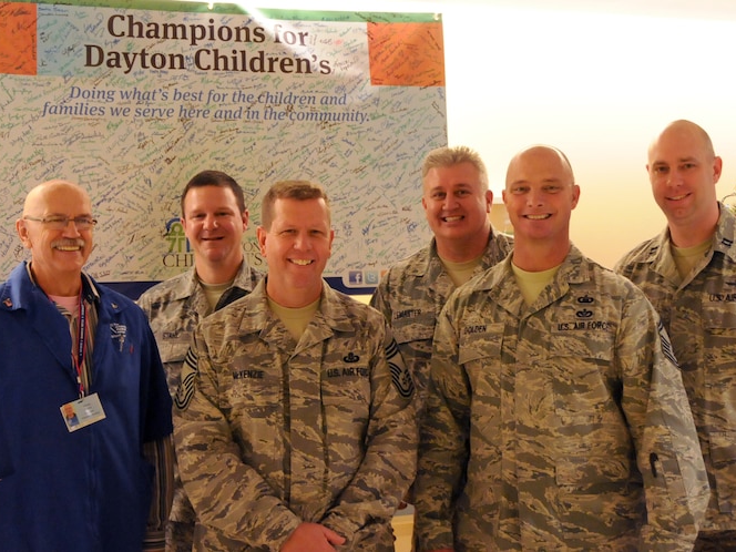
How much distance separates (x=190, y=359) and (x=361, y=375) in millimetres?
573

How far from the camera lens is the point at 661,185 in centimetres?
291

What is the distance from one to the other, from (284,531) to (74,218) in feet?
4.01

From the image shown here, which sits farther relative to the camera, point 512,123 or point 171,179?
point 512,123

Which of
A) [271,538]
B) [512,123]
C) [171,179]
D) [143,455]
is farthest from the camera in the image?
[512,123]

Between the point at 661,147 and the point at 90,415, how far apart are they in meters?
2.26

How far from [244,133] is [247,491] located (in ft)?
7.68

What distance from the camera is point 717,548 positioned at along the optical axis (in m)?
2.79

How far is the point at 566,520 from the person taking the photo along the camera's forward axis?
2.31m

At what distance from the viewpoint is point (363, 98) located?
4248mm

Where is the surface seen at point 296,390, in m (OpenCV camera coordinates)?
(-0.22, 0.36, 2.43)

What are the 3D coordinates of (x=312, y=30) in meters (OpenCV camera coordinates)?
(-0.30, -1.34, 4.21)

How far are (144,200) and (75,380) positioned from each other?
68.6 inches

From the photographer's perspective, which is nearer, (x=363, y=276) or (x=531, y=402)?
(x=531, y=402)

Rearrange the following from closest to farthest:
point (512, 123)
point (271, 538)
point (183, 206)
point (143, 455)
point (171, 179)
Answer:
point (271, 538) < point (143, 455) < point (183, 206) < point (171, 179) < point (512, 123)

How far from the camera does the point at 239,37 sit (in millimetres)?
4134

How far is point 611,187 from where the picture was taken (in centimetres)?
518

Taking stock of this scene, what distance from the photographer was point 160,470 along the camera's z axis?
2709mm

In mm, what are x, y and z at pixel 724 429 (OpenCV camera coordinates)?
(1268, 546, 2702)

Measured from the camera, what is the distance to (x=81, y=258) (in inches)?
101

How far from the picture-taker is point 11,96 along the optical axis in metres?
3.87

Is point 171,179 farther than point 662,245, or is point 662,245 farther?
point 171,179

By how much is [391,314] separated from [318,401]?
781mm
